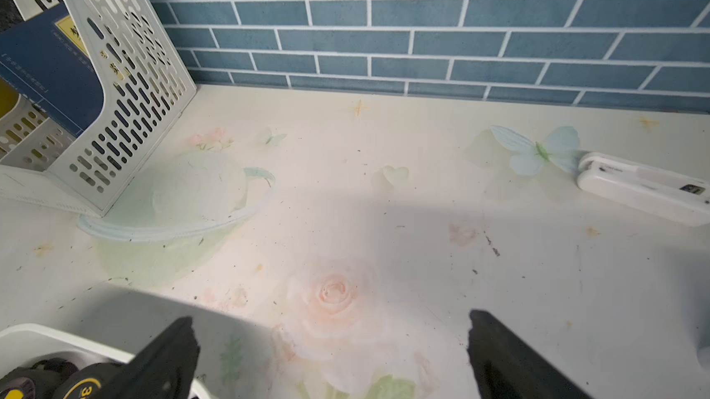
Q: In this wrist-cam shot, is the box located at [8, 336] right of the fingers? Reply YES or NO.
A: NO.
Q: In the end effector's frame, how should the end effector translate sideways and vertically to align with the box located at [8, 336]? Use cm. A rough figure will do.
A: 27 cm left; 14 cm down.
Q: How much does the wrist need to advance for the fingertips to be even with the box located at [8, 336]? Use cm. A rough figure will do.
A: 9 cm.
